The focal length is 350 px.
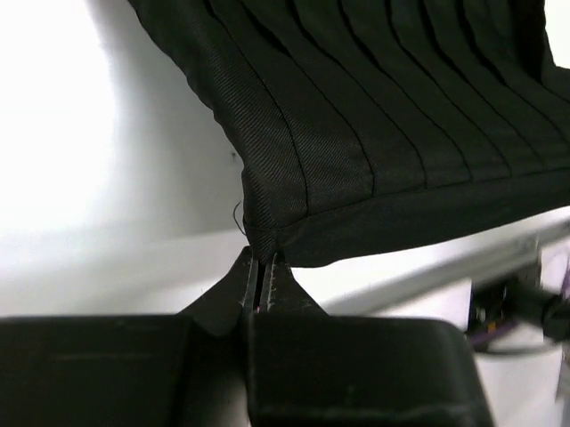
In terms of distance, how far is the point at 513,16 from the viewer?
0.383m

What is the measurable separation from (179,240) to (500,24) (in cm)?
40.7

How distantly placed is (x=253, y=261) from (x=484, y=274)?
48.6 cm

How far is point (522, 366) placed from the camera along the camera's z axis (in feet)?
2.045

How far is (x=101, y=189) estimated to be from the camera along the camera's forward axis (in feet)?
0.752

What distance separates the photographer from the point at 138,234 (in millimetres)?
246

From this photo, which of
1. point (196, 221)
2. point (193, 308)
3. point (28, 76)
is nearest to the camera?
point (193, 308)

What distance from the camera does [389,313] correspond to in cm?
40.1

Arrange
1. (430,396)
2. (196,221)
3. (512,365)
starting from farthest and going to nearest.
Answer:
(512,365) > (196,221) > (430,396)

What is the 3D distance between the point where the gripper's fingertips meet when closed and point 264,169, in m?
0.038

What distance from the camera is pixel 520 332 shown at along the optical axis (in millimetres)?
564

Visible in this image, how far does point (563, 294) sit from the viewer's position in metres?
0.438

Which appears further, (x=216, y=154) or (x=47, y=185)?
(x=216, y=154)

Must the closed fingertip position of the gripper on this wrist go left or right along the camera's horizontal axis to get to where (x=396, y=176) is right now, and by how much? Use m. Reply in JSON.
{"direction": "right", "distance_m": 0.068}

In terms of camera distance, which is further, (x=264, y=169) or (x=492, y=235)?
(x=492, y=235)

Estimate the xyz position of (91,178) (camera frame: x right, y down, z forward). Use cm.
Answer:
(-12.1, -2.5, 22.5)

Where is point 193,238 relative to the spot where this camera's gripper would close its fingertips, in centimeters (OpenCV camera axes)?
(-5.9, 0.0, 11.8)

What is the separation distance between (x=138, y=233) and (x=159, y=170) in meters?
0.047

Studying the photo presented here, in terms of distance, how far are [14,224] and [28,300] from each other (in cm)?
4.9

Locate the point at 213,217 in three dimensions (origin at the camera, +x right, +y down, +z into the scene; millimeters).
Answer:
(-51, 0, 273)

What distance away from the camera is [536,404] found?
688mm

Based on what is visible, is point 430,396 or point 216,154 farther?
point 216,154

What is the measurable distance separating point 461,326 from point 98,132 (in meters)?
0.493

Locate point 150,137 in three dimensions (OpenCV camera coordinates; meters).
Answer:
(-0.088, -0.055, 0.240)

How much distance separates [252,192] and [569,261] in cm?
74.5

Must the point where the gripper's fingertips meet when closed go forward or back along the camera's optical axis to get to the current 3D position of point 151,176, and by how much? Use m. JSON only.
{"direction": "forward", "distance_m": 0.095}

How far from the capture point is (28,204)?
0.687ft
